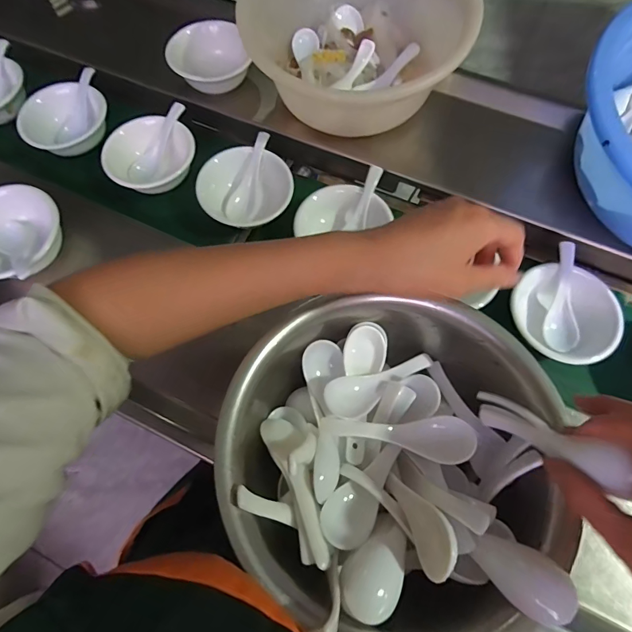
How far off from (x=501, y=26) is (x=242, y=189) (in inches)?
80.76

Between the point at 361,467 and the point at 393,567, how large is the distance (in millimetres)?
74

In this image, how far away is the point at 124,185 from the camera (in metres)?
0.498

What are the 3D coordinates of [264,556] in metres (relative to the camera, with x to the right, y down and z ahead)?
(-0.033, 0.154, 0.254)

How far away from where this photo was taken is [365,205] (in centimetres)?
47.3

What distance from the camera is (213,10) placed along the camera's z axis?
718 millimetres

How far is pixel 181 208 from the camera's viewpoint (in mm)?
523

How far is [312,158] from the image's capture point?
0.541m

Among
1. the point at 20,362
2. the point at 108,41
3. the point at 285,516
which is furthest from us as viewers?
the point at 108,41

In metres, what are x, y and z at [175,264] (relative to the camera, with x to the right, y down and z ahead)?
(-0.094, -0.035, 0.264)

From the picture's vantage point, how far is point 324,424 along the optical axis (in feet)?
1.035

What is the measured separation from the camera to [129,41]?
2.296 feet

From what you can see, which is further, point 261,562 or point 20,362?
point 261,562

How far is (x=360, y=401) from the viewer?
325 mm

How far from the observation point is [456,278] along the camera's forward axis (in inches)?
10.13

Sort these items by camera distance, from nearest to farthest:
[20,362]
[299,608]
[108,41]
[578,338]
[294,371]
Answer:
[20,362] < [299,608] < [294,371] < [578,338] < [108,41]

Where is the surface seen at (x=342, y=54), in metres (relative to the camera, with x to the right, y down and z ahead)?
(0.035, -0.354, 0.536)

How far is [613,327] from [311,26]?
542mm

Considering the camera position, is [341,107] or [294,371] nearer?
[294,371]

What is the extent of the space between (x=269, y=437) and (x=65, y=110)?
0.554 m

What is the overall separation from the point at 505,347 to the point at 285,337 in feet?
0.581

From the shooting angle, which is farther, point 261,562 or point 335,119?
point 335,119

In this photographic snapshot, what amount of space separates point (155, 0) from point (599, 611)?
99.6cm
